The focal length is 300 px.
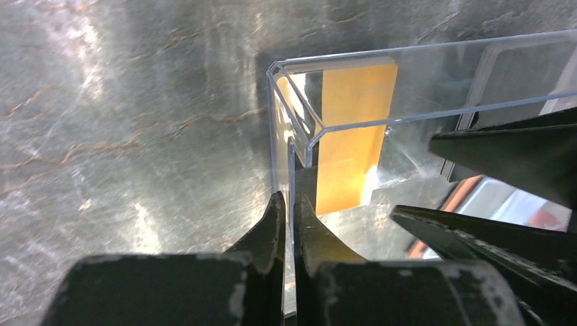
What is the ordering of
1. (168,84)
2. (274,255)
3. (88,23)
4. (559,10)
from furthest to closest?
(559,10), (168,84), (88,23), (274,255)

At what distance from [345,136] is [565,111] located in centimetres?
9.6

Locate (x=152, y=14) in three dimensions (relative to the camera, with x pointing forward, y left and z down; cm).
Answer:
(10.8, 4.8, -5.3)

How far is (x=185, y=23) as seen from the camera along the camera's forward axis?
113 mm

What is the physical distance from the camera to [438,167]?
8.68 inches

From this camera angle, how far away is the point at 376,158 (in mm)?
159

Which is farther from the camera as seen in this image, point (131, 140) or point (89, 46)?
point (131, 140)

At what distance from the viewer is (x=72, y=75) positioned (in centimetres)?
11.1

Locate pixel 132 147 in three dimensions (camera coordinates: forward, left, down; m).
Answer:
(0.134, 0.069, -0.007)

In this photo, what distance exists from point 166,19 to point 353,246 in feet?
0.670

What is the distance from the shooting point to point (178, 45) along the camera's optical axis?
0.382 feet

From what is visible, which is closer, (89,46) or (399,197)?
(89,46)

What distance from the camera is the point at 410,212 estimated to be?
0.481 feet

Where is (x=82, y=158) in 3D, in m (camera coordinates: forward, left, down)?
(0.129, 0.088, -0.002)

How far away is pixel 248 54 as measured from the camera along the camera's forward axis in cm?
12.7

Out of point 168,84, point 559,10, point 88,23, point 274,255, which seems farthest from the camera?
point 559,10

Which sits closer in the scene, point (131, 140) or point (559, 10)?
point (131, 140)

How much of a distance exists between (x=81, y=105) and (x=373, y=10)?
128 mm

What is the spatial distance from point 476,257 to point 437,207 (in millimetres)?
130

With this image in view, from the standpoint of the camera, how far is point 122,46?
0.111 meters

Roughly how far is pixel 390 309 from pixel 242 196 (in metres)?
0.147

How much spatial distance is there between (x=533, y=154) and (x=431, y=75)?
66 millimetres

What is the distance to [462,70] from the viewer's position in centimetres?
17.7
